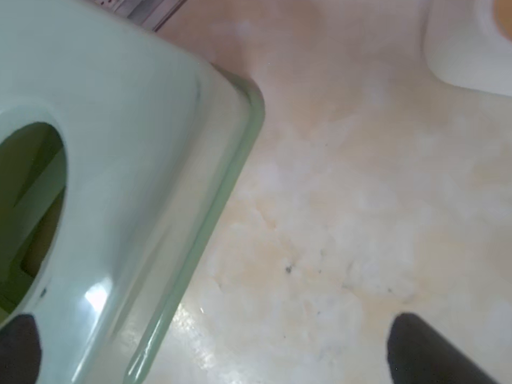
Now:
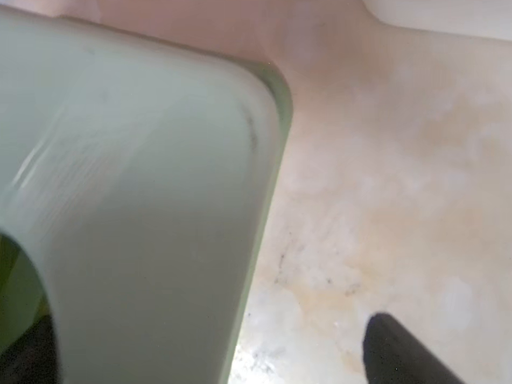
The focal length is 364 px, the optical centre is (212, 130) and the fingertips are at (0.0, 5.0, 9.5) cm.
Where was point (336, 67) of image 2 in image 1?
[404, 113]
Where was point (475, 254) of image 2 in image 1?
out of view
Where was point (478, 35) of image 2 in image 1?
out of view
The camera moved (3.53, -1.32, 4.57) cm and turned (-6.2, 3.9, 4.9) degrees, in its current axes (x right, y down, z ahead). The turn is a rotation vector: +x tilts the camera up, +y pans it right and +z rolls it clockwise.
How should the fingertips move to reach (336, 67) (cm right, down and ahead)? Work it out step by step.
Match in image 1: (404, 113)
Lens distortion: small
Without the rotation = (404, 113) rotated by (6.2, -3.9, -4.9) degrees = (372, 59)
Disparity in x = 372 - 336 = 36 px
Pixels from centre = 372 - 212 = 160 px
Depth = (focal length · move right - pixels from centre · move ahead) / disparity = (364 · 3.53 - 160 · 4.57) / 36 = (1284.92 - 731.2) / 36 = 553.72 / 36 = 15.4 cm
Right of the camera = (x - centre x) · depth / focal length = (336 - 212) · 15.4 / 364 = 5.2 cm
Down from the camera = (y - centre y) · depth / focal length = (67 - 130) · 15.4 / 364 = -2.7 cm
From the fingertips = (right, down, depth) - fingertips = (5.2, -2.7, 15.4) - (0.0, 5.0, 9.5) = (5.2, -7.7, 5.9) cm
Is that point where the fingertips would close? no
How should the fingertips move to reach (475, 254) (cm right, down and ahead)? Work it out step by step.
Match in image 1: out of view, so can't triangulate
Depth ≈ 15.9 cm
Right of the camera ≈ 11.5 cm
Down from the camera ≈ 5.1 cm
From the fingertips = (right, down, depth) - fingertips = (11.5, 5.1, 15.9) - (0.0, 5.0, 9.5) = (11.5, 0.1, 6.4) cm
Is that point where the fingertips would close? no
